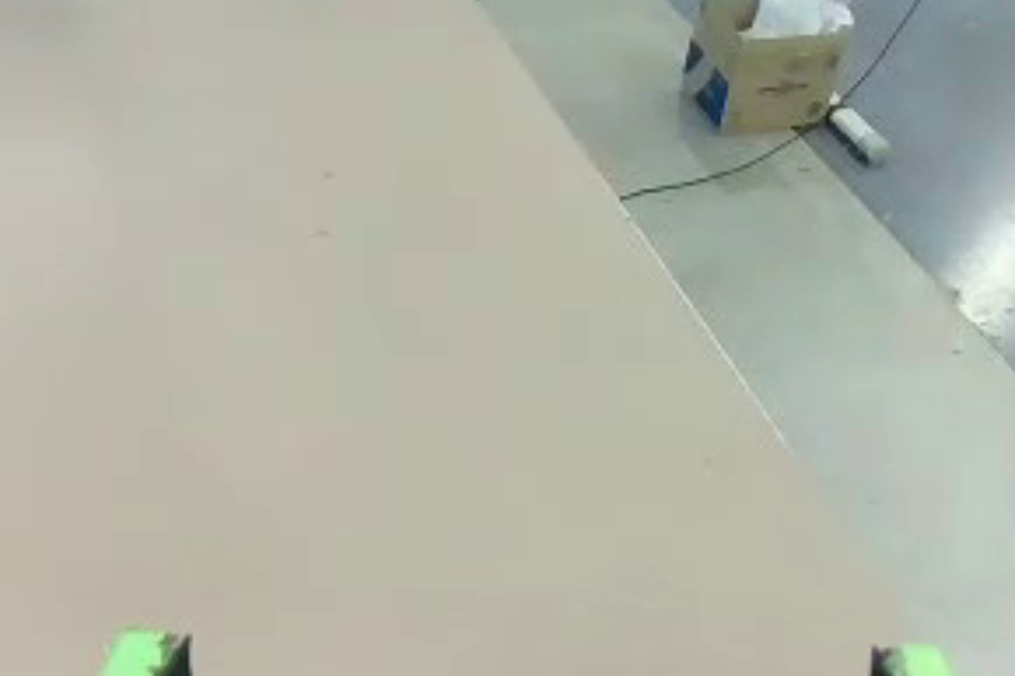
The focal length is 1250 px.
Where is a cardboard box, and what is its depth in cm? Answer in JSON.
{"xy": [754, 85], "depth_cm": 254.8}
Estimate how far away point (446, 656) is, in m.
0.54
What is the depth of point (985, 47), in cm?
303.8
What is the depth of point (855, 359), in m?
2.12
